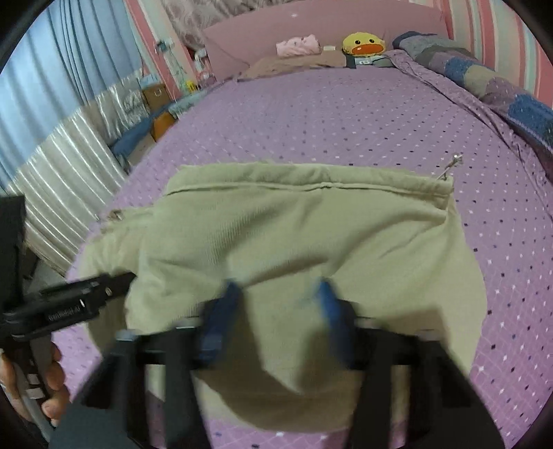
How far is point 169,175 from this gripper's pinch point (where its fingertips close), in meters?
0.589

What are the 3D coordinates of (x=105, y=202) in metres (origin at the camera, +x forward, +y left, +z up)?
(1.210, 1.284, 0.193)

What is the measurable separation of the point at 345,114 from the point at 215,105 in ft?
2.253

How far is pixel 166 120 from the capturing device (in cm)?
154.4

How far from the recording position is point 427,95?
575 mm

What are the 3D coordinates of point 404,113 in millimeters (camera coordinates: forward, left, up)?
(505, -392, 355)

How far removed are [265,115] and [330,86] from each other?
14.03 inches

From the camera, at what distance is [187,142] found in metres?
0.694

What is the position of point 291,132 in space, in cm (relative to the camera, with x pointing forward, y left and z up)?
(53.8, -3.9, 26.0)

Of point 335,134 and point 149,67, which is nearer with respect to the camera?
point 335,134

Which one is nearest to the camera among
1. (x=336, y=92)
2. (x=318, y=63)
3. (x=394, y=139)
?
(x=394, y=139)

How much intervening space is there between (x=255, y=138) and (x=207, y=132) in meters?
0.254

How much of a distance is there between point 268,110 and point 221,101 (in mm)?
427

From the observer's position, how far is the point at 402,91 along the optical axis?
620mm

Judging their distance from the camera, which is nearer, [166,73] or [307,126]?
[307,126]

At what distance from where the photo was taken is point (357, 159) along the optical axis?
16.15 inches

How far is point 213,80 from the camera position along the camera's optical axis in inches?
57.72

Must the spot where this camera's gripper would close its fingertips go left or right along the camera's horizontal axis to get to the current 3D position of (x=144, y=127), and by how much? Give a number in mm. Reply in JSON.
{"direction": "left", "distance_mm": 1149}

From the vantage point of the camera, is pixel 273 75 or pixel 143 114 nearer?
pixel 273 75

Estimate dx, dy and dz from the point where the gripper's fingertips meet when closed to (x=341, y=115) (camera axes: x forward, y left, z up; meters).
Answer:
(0.417, -0.188, 0.368)

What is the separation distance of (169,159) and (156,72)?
5.920ft

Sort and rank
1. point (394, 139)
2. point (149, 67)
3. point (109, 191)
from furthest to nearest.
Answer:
1. point (149, 67)
2. point (109, 191)
3. point (394, 139)

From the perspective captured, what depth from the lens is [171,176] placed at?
57.0 centimetres

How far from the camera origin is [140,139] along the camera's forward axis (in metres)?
1.403

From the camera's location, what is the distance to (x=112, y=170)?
4.017 feet

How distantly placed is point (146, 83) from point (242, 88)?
1.426m
